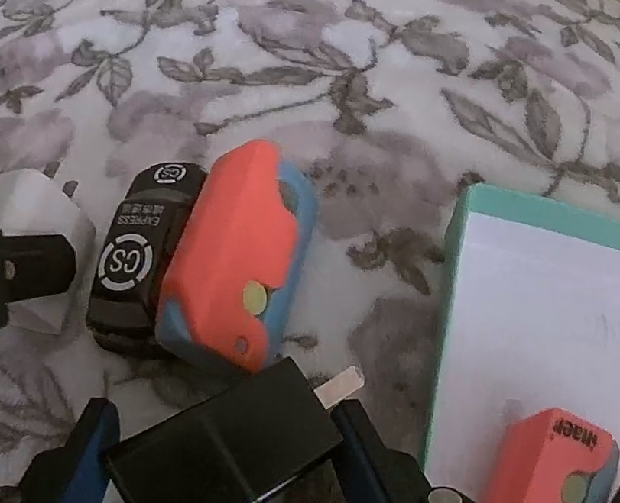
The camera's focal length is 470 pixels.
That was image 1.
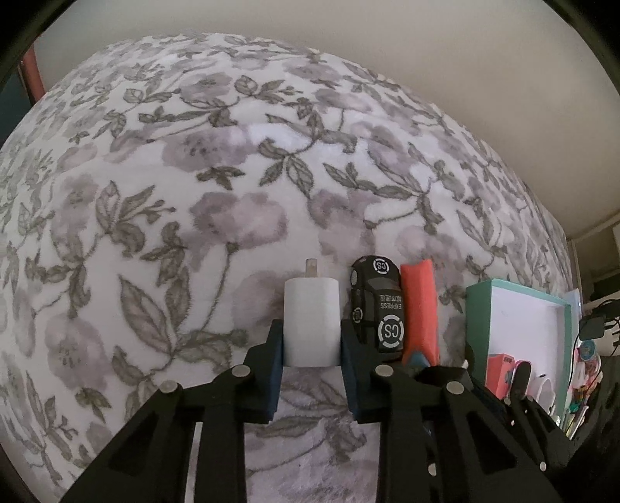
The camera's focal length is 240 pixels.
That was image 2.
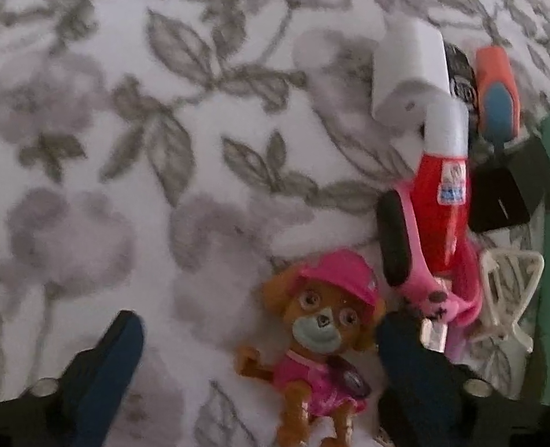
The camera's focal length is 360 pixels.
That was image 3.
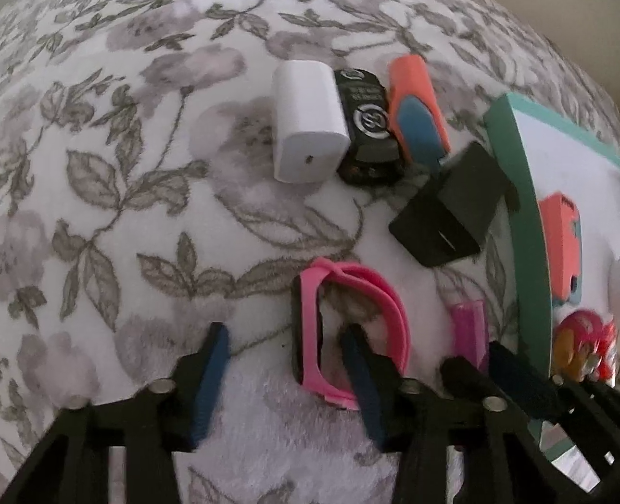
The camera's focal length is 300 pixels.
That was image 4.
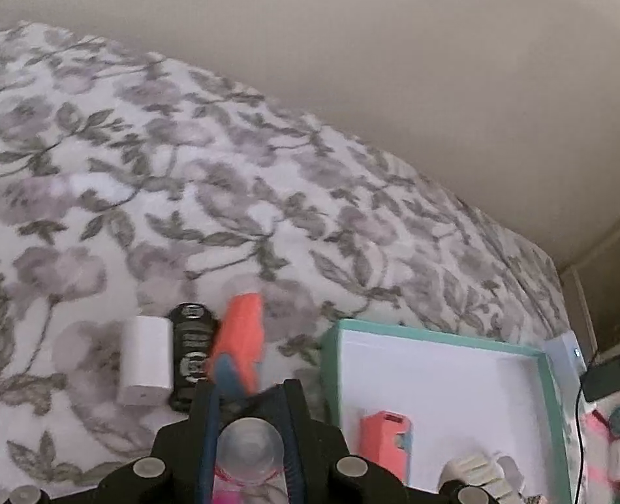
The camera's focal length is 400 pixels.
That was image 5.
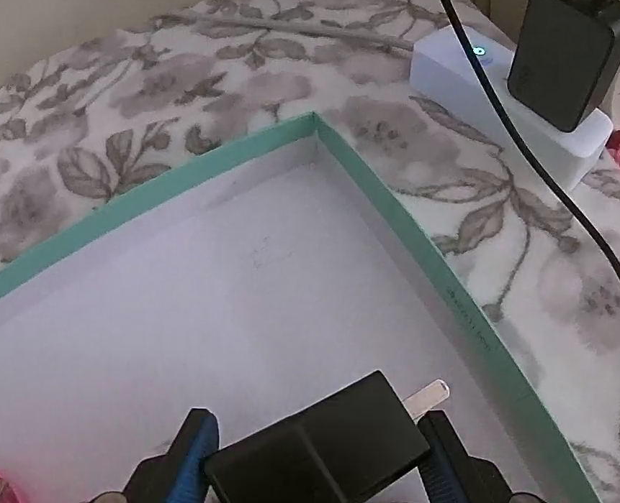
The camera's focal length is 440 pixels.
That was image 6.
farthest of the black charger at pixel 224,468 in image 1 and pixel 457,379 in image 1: Pixel 457,379 in image 1.
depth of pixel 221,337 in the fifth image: 8.9 in.
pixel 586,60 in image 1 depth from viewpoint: 9.2 in.
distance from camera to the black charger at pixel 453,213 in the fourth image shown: 3.9 in.
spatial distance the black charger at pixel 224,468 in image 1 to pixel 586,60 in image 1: 11.3 in.
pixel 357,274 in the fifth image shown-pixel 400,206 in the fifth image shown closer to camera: Pixel 357,274 in the fifth image shown.
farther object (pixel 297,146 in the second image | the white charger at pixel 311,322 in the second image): Pixel 297,146 in the second image.
